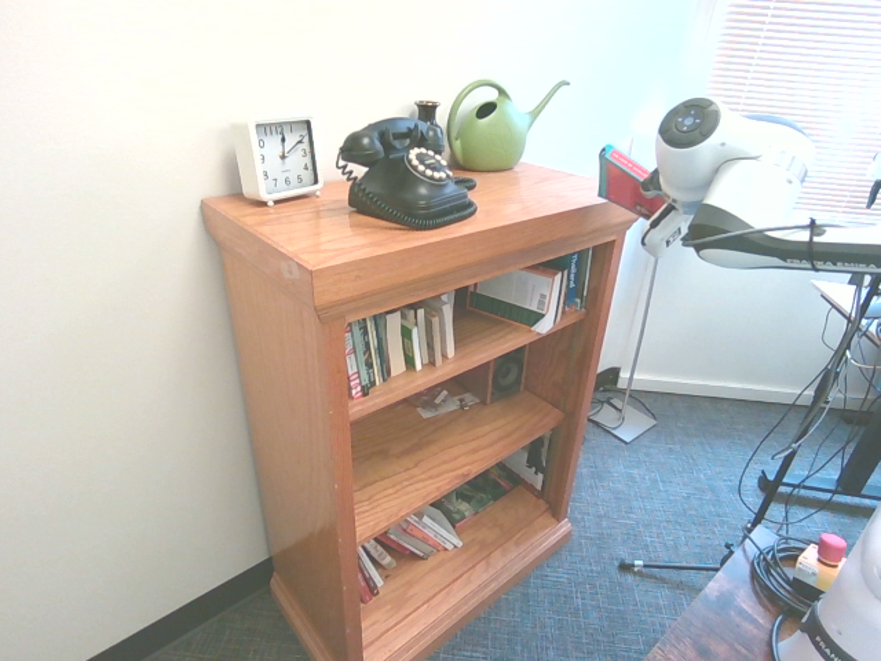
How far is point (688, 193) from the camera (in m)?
0.751
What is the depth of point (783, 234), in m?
0.611
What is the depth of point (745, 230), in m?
0.633
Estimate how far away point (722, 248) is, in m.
0.651
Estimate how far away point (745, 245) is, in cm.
63.3
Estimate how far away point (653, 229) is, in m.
0.812
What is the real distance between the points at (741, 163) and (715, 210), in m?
0.062
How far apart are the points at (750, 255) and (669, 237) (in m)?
0.210
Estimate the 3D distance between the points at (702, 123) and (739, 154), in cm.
5.8
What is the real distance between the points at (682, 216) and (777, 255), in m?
0.214
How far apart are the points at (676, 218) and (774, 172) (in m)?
0.182
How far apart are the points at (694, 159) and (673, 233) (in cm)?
19.3
